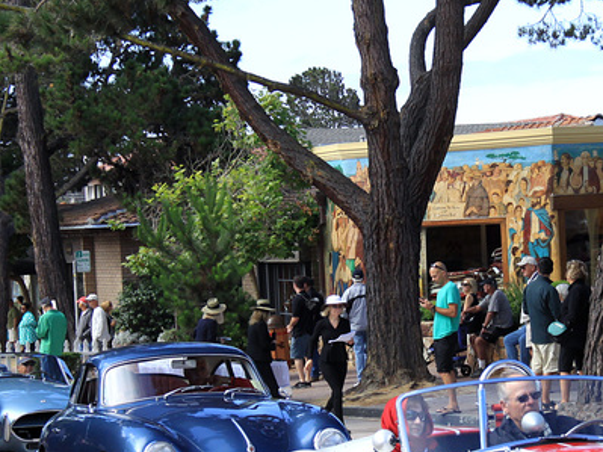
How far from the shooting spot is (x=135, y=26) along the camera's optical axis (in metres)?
17.2

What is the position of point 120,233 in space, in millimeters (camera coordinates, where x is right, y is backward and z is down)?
(-5088, -38845, 228)

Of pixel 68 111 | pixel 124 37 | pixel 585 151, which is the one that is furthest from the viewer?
pixel 68 111

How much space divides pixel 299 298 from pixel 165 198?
6.66 metres

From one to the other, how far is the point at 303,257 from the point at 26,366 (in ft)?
46.1

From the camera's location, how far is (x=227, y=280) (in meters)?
25.9

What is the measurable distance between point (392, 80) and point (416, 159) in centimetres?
117

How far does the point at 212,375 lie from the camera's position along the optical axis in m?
10.8

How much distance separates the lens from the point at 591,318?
15367mm

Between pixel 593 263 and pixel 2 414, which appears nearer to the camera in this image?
pixel 2 414

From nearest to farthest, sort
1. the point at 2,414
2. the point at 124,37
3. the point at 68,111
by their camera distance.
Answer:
the point at 2,414, the point at 124,37, the point at 68,111

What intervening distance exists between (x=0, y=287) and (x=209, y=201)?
29.8ft

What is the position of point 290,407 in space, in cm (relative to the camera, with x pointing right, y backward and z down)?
(-8, -1004, 134)

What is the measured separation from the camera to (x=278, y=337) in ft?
91.9

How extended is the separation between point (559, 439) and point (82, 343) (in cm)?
2474

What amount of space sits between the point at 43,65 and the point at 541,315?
511 inches

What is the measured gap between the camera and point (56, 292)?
1019 inches

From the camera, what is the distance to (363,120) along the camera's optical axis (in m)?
19.4

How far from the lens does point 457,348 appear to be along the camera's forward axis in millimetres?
20471

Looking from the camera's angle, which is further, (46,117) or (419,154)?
(46,117)

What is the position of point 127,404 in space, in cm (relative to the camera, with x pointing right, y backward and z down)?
(-130, -1032, 135)

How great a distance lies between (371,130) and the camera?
64.0ft
